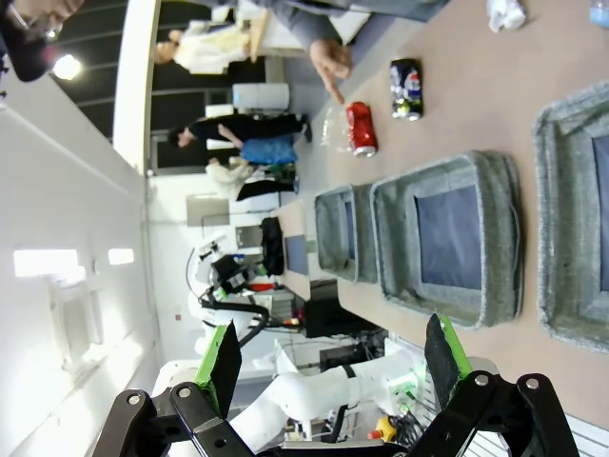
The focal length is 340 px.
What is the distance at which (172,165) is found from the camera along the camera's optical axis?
568.6cm

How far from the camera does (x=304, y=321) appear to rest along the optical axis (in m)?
1.990

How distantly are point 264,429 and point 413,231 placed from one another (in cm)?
67.2

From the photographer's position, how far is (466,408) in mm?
79

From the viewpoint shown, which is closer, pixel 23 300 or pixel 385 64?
pixel 385 64

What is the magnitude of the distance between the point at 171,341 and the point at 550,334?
5911 mm

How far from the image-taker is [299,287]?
2.160m

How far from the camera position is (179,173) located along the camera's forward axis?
572.8 cm

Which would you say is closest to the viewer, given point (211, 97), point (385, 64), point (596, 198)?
point (596, 198)

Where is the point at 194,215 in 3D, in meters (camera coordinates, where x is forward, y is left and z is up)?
(5.724, 1.821, 0.350)

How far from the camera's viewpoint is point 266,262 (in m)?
2.583

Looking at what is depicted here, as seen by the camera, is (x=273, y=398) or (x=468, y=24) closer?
(x=468, y=24)

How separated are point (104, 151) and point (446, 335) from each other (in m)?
4.390

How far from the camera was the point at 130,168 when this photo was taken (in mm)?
4829

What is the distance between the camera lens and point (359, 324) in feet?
6.874

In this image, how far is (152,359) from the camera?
465.5 centimetres

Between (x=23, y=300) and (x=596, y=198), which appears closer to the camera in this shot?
(x=596, y=198)

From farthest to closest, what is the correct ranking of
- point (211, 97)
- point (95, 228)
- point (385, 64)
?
point (211, 97) → point (95, 228) → point (385, 64)

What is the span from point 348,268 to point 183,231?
5.162 meters

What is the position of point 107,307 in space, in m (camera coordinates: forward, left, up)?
(3.279, 2.084, -0.765)

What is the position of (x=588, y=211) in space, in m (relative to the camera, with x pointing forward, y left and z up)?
(0.276, -0.300, 0.026)

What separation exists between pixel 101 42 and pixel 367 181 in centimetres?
659.6

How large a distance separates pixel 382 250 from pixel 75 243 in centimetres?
301.9
